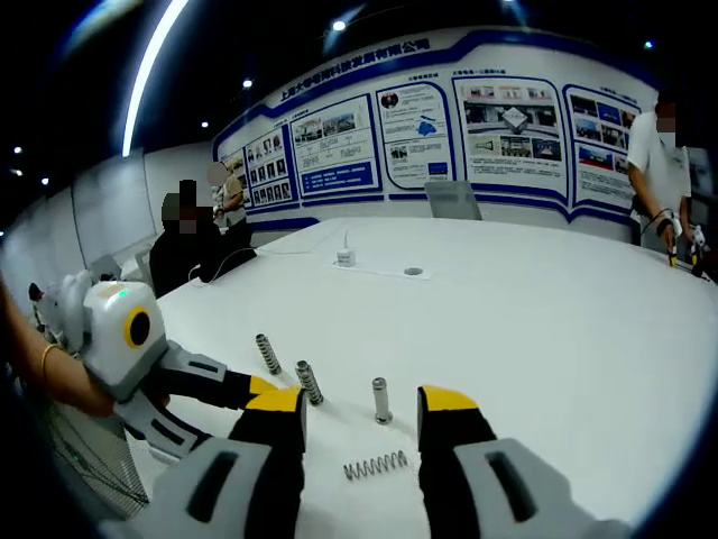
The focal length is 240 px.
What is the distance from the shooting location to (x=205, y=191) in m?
3.78

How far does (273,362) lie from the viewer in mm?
268

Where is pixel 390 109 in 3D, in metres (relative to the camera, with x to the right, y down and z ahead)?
(0.267, -1.622, 1.846)

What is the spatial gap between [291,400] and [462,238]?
28.39 inches

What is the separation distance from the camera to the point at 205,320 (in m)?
0.41

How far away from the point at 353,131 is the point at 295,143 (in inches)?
35.53

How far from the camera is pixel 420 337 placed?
311 millimetres

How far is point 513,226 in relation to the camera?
31.64 inches

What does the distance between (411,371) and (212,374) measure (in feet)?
0.69

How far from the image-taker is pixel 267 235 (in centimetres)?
373.7

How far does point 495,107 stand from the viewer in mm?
1359

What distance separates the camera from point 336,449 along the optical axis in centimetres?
17.3

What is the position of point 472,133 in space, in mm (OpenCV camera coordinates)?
(941, -1243, 1590)

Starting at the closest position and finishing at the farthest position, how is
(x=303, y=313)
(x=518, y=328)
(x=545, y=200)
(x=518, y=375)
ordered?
(x=518, y=375)
(x=518, y=328)
(x=303, y=313)
(x=545, y=200)

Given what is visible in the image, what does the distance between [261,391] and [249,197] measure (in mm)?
4130

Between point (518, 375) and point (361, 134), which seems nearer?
point (518, 375)
